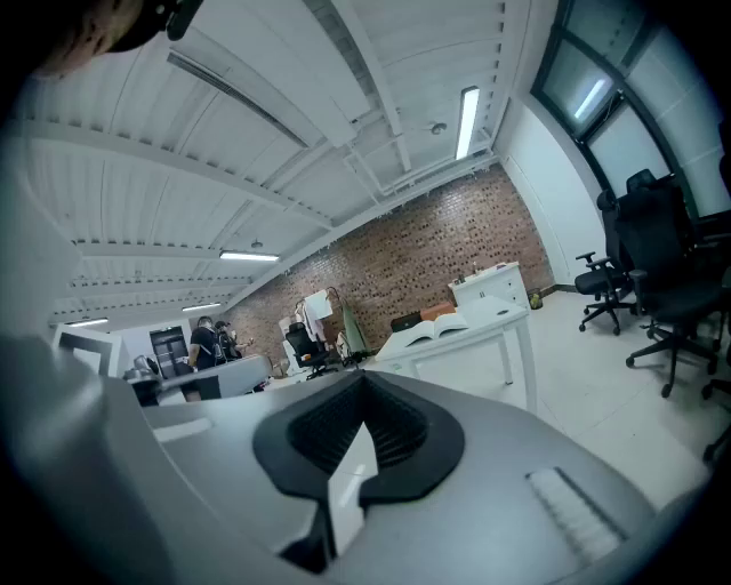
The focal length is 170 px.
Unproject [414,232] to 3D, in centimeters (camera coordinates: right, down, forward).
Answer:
(81.1, -95.5, 283.7)

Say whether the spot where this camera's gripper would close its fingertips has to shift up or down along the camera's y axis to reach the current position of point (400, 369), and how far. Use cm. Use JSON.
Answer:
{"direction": "down", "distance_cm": 105.8}

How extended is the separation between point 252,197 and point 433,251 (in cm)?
274.2

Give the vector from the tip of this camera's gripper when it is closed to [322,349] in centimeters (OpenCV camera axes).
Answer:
(-83.2, 110.7, 301.3)

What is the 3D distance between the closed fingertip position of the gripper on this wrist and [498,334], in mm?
863

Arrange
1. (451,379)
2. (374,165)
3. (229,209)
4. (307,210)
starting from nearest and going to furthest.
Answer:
(451,379) → (229,209) → (374,165) → (307,210)

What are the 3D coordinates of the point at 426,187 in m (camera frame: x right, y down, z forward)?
(1.017, -1.706, 2.617)

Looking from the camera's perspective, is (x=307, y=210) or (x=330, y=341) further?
(x=330, y=341)

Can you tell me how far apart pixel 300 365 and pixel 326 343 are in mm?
656

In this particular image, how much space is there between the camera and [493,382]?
3.894 ft

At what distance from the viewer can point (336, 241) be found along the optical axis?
11.143 feet

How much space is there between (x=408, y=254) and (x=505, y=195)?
1.98m

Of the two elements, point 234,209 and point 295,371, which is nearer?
point 234,209

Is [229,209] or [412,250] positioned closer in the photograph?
[229,209]

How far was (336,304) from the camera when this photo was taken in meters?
3.11

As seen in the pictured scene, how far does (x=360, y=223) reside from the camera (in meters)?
3.15

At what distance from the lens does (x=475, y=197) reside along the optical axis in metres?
2.41

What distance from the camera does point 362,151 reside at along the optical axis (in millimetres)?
1909

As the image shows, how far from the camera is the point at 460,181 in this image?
2.48 m

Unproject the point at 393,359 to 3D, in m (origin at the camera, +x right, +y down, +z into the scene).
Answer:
(0.140, 0.377, 0.866)

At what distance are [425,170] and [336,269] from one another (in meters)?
2.39

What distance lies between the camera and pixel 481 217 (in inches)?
95.10

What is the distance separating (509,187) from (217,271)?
6130 millimetres

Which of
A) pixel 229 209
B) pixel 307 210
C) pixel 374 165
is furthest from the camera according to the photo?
pixel 307 210

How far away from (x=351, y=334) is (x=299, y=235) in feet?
7.62

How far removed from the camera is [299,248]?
3.72 meters

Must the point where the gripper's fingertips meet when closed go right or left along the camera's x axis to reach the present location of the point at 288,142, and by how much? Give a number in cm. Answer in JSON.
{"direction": "left", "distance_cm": 81.1}
